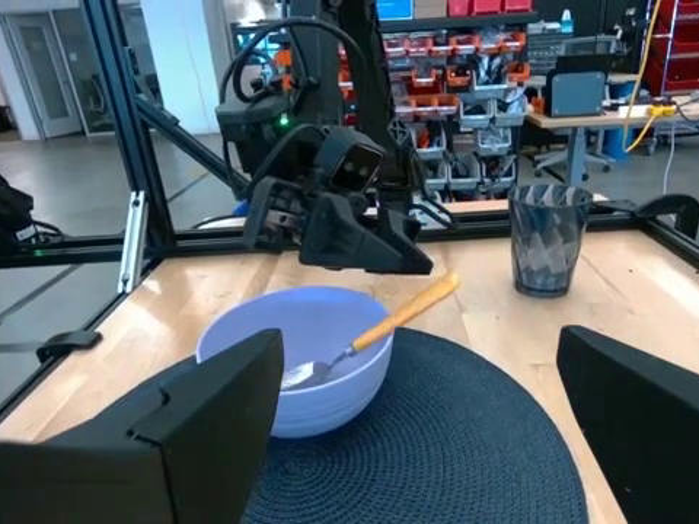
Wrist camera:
Going by the picture from the wrist, should the gripper shift up or shift down to point at the pale lilac bowl located at (296, 355)?
A) up
B) down
B) down
How far forward until the jaws are level with the pale lilac bowl located at (296, 355)?
A) 10.6 inches
B) 16.9 inches
A) 10.6 inches
Is the orange-handled spoon located at (401, 313) inside 20 inches of the manipulator's finger tips?
A) No
B) Yes
B) Yes
What side-to-side motion aligns the claw with the pale lilac bowl located at (296, 355)?
A) right 3.1 inches
B) left 3.1 inches
B) left 3.1 inches
